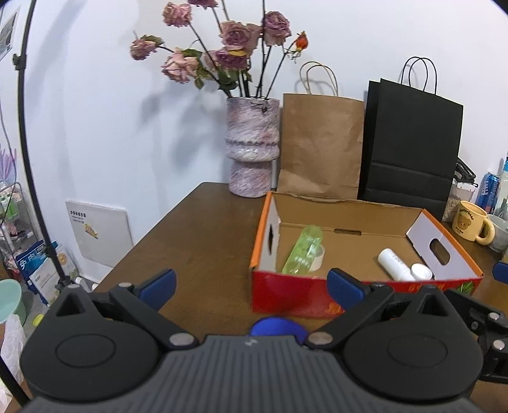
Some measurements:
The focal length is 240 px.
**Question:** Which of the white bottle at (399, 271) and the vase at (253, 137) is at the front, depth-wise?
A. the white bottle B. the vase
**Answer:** A

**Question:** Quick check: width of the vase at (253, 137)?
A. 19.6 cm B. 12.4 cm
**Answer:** B

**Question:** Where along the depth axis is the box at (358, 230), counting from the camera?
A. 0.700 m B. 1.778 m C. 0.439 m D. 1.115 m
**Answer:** C

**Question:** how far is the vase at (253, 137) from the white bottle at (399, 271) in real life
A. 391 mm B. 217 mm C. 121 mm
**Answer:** A

